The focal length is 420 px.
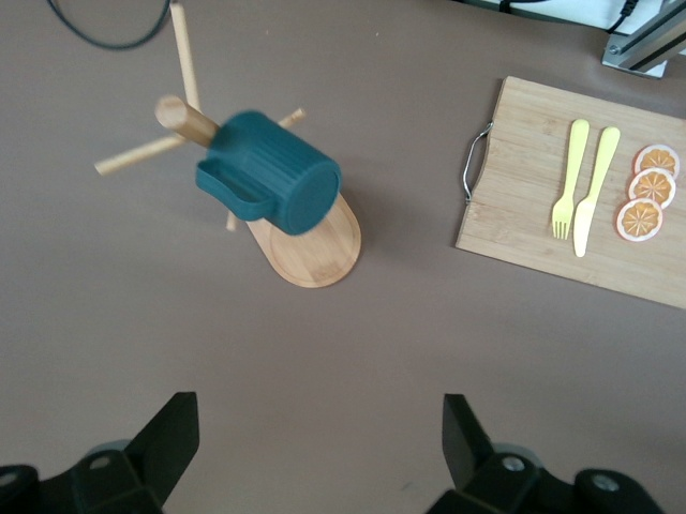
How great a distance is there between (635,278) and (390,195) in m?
0.35

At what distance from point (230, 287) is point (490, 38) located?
0.50 meters

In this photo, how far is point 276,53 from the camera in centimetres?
58.5

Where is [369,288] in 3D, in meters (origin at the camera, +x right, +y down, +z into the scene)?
(0.033, 0.039, 0.596)

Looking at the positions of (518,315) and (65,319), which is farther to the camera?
(65,319)

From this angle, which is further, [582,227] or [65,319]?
[65,319]

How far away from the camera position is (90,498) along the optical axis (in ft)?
0.29

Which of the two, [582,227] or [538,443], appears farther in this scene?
[538,443]

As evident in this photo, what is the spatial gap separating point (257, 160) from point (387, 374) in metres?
0.38

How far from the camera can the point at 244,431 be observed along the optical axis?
623 millimetres

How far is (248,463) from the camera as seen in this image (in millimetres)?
626

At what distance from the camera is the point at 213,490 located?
0.63 m

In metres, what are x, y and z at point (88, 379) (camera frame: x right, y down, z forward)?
(-0.397, 0.182, 0.634)

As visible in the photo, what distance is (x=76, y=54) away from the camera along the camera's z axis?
605mm

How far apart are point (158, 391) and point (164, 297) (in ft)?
0.48

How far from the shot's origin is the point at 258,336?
2.007 feet

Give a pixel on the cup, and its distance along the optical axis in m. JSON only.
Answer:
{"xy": [272, 184], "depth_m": 0.338}

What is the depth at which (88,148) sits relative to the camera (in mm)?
612
